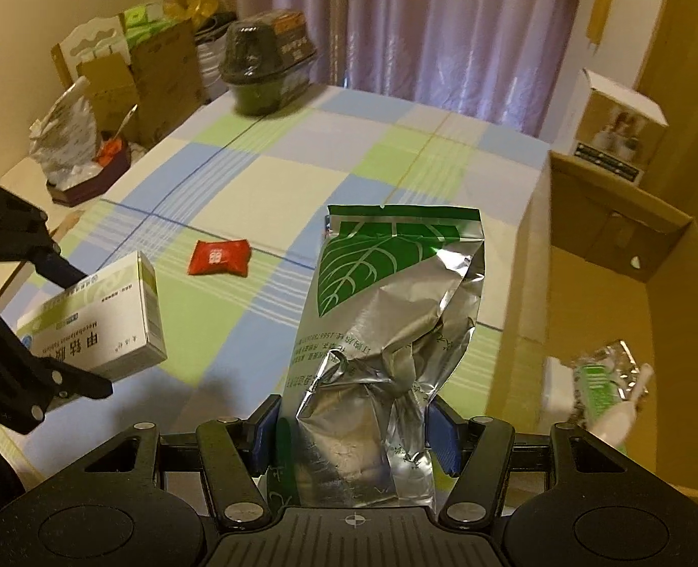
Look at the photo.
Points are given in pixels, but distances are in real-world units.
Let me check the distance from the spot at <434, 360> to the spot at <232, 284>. Around 31.6 centimeters.
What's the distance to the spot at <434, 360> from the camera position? Around 11.4 centimeters.
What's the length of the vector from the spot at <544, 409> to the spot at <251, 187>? Around 43.5 centimeters.
